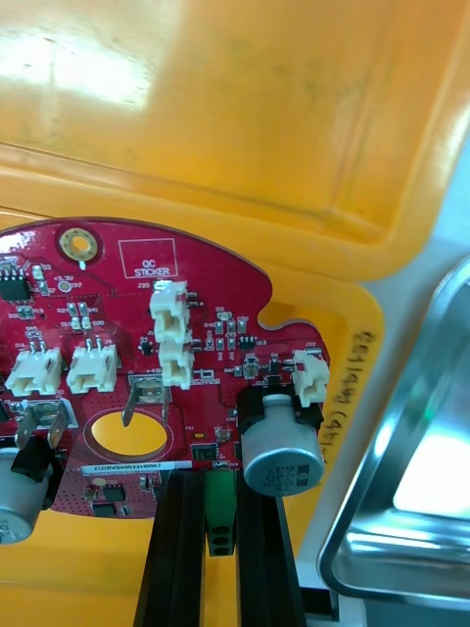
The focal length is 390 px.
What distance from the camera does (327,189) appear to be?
0.206m

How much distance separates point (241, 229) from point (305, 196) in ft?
0.257

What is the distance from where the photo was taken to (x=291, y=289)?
154mm

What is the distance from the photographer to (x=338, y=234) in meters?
0.158

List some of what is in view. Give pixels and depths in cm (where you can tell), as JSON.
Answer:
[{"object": "round red circuit board", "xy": [147, 343]}, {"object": "metal tray", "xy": [410, 461], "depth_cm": 27.2}]

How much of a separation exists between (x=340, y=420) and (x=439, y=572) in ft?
0.744

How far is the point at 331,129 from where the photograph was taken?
19.7 cm

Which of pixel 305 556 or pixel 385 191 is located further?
pixel 305 556

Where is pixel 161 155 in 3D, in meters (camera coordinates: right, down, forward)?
(-0.033, -0.076, 0.195)

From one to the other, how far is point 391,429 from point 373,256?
0.146 meters

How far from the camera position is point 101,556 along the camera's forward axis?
0.282 meters

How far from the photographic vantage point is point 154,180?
199 mm

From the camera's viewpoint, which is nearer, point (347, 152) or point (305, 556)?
point (347, 152)

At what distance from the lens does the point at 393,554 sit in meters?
0.294

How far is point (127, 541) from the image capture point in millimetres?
279

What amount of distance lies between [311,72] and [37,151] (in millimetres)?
142

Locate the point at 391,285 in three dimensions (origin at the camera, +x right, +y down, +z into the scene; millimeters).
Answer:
(99, -11, 230)

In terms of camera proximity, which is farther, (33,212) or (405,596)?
(405,596)
